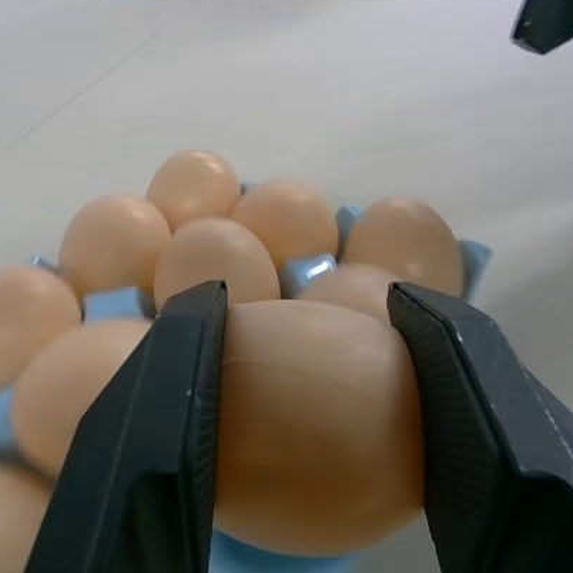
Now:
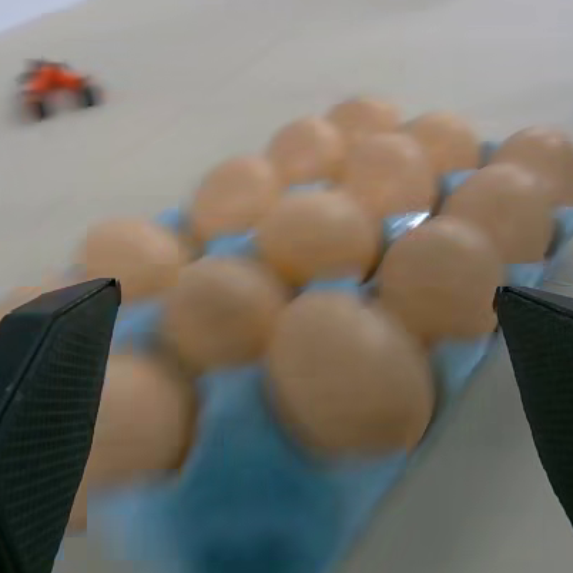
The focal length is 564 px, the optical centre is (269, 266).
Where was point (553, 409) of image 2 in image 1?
on the gripper
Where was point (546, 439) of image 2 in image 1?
on the gripper
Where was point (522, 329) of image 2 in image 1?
on the gripper
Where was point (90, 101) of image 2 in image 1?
out of view
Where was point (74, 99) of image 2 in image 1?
out of view
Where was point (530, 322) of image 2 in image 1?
on the gripper
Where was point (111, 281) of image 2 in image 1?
on the gripper
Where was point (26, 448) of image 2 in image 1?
on the gripper
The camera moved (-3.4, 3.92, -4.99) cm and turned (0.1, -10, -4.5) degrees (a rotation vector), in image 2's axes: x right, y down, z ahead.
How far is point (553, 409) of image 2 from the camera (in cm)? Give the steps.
In image 1: it moves with the camera, so can't triangulate
Estimated depth ≈ 8.2 cm
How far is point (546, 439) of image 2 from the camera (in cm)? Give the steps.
In image 1: it moves with the camera, so can't triangulate
Estimated depth ≈ 8.5 cm
